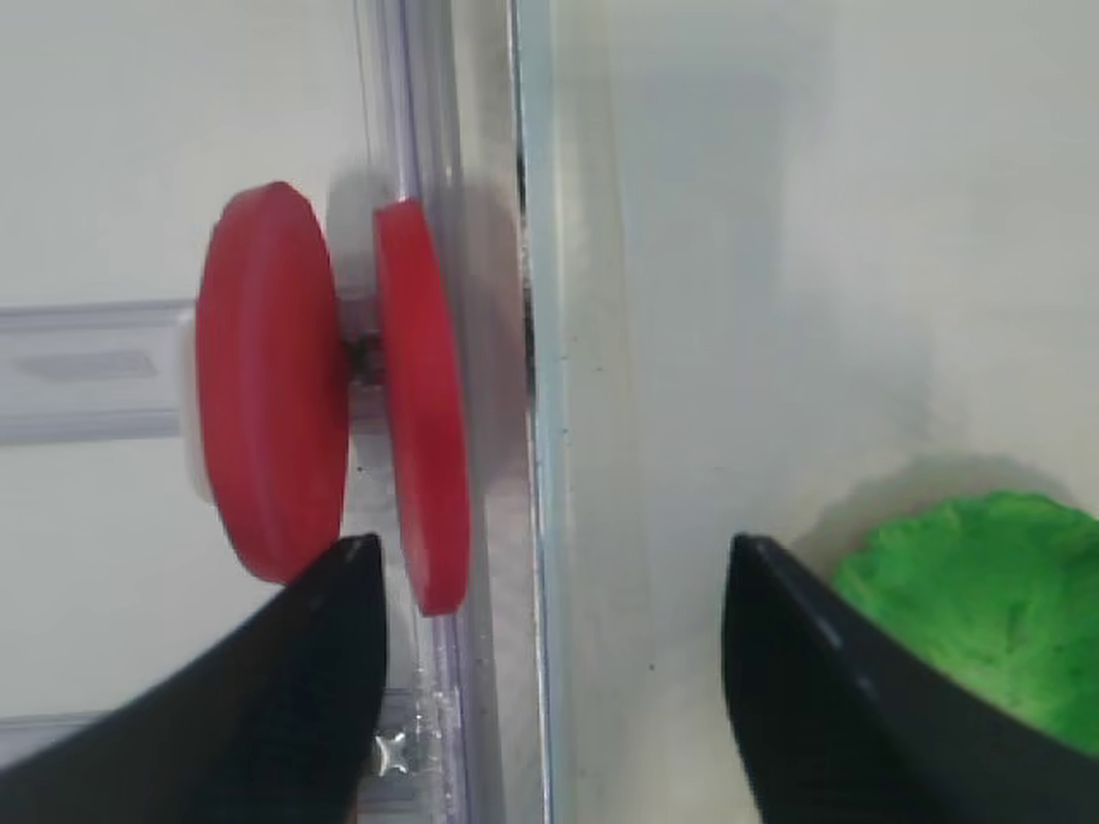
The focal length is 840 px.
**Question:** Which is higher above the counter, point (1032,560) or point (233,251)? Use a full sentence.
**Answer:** Of point (1032,560) and point (233,251), point (233,251) is higher.

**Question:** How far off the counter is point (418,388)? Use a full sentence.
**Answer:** Point (418,388) is 7.9 cm above the counter.

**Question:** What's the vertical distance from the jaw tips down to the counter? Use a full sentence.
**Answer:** The fingertips are 10.2 cm off the counter.

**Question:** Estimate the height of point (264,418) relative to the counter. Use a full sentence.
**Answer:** Point (264,418) is 8.1 cm above the counter.

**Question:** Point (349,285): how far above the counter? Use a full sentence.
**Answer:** Relative to the counter, the height of point (349,285) is 0.0 cm.

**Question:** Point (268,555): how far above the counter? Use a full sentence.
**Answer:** Relative to the counter, the height of point (268,555) is 7.7 cm.

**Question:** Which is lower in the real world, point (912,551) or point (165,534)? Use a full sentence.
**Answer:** Of point (912,551) and point (165,534), point (165,534) is lower.

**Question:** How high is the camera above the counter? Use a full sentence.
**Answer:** The lens's height over the counter is 21.4 cm.

